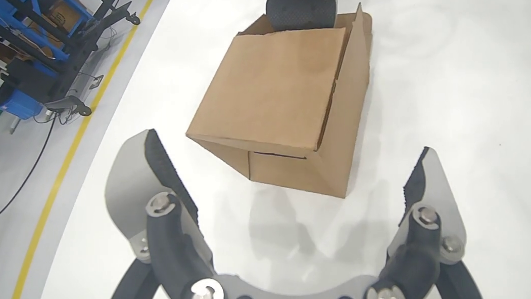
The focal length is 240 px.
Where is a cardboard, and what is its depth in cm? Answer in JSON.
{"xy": [280, 110], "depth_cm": 12.1}
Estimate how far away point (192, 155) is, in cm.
24.0
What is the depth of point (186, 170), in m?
0.23
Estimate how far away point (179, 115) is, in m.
0.28
